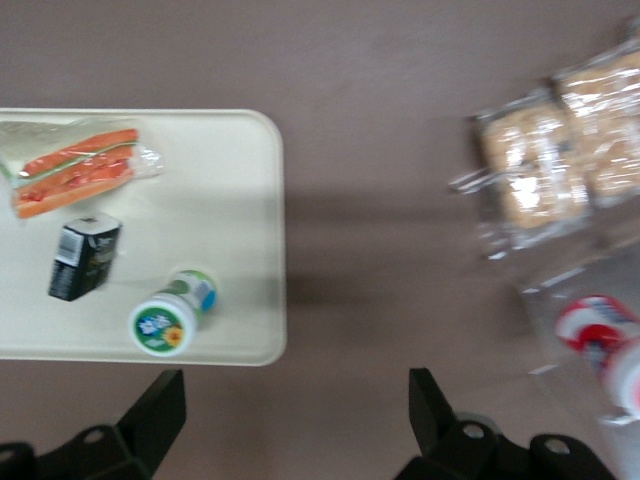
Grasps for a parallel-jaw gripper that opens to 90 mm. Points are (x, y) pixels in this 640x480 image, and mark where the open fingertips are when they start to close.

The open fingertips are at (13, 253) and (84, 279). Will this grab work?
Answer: No

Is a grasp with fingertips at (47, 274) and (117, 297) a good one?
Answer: Yes

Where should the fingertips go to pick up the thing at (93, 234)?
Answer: [[55, 242], [124, 267]]

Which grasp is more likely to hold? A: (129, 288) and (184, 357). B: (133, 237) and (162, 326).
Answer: A

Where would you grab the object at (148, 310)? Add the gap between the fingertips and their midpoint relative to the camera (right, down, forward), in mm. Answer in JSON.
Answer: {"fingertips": [[141, 287], [206, 338]], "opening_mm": 76, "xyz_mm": [-140, 68, 358]}

